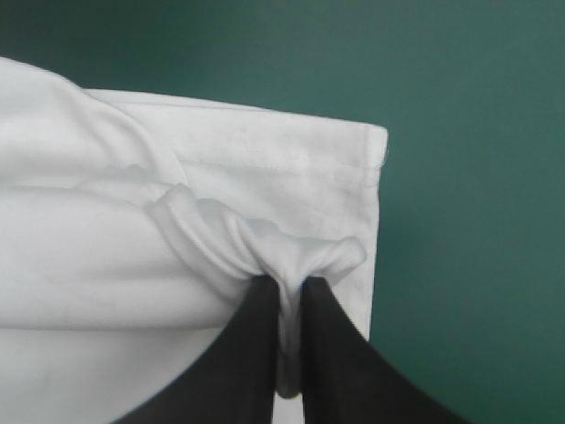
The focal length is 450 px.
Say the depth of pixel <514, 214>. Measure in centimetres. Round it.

18 cm

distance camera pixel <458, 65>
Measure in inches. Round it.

7 in

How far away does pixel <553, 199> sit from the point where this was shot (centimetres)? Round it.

18 cm

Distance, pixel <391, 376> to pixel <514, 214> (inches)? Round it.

5 in

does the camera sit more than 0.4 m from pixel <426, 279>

no

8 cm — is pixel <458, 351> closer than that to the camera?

no

